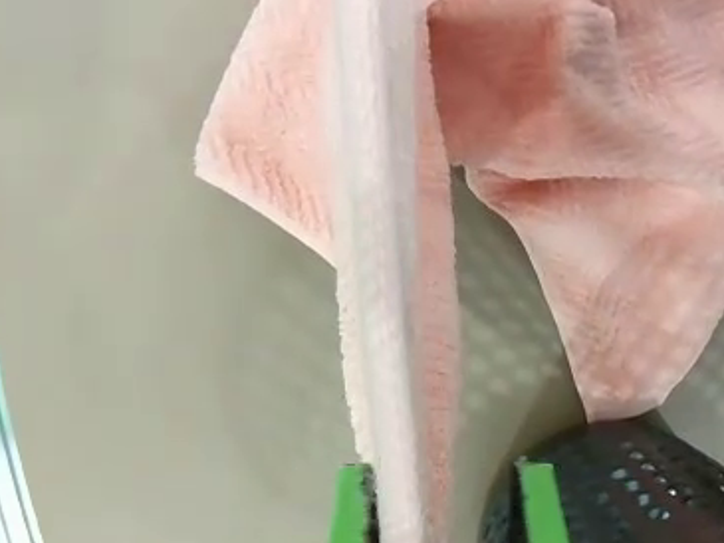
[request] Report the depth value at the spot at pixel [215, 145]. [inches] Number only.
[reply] 17.6
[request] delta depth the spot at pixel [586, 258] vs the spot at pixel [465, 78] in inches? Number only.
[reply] 2.8
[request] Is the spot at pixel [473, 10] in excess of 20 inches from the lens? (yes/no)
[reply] No
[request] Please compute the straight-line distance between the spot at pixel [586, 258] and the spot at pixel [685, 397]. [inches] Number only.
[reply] 5.6
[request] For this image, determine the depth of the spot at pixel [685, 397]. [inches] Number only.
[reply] 20.0
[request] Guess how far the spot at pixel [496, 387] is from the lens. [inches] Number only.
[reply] 19.8
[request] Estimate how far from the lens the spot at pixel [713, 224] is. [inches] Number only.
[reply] 18.9
